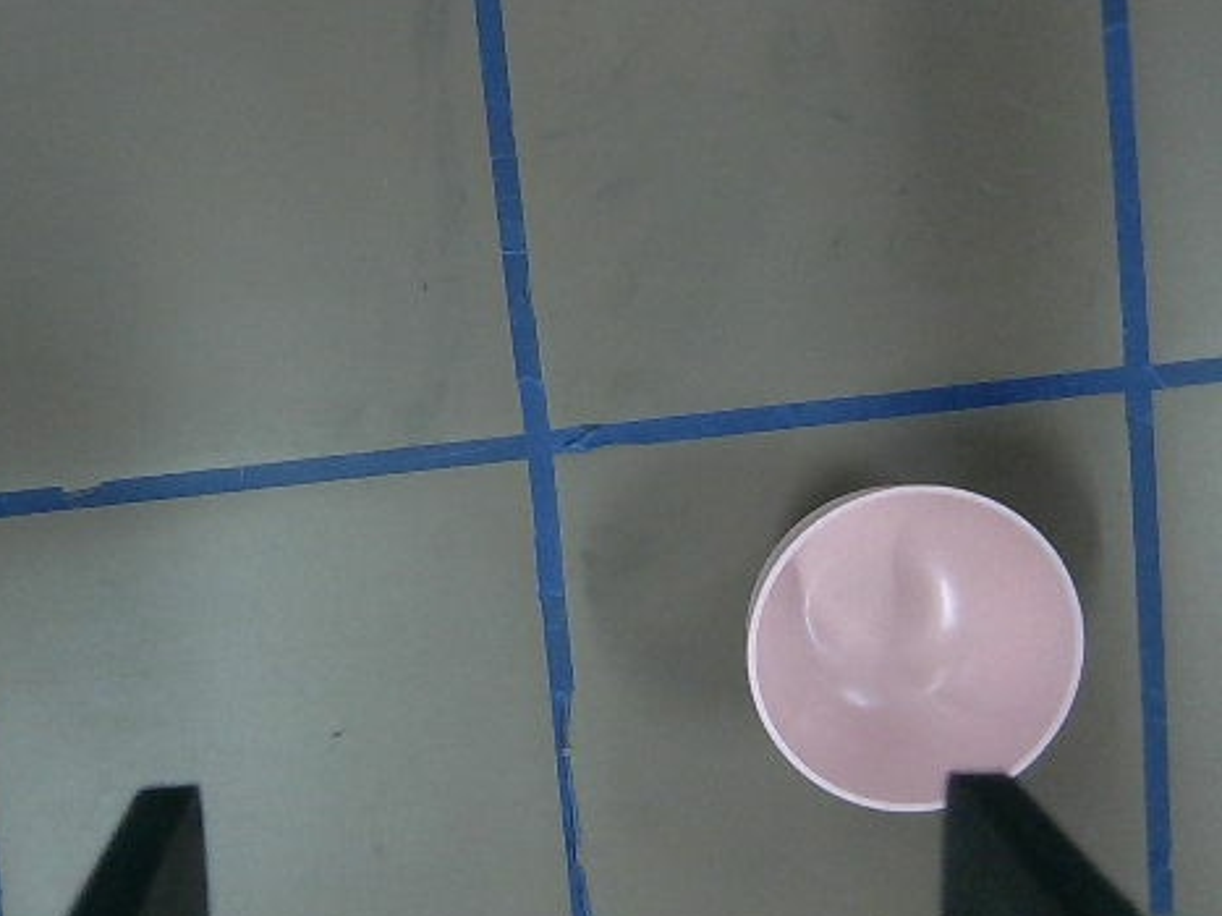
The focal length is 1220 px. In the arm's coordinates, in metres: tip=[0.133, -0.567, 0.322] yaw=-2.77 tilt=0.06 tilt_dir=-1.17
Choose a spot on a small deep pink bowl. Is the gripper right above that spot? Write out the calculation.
Small deep pink bowl: at (917, 616)
Going straight down, the gripper lands at: (516, 485)
Offset right in the image: about 0.156 m
Offset up in the image: about -0.054 m
Image right, in the arm's axes = (cos(yaw), sin(yaw)) = (cos(-2.77), sin(-2.77)) = (-0.932, -0.363)
Image up, in the arm's axes = (-sin(yaw), cos(yaw)) = (0.363, -0.932)
Move = offset right * image right + offset up * image up = 0.156 * (-0.932, -0.363) + (-0.054) * (0.363, -0.932) = (-0.165, -0.006) m
Goal = tip + move = (0.133, -0.567) + (-0.165, -0.006) = (-0.032, -0.573) m
Distance to move = sqrt((-0.165)^2 + (-0.006)^2) = 0.165 m
Lined up (within 0.02 m)? 0.165 >= 0.02, so no
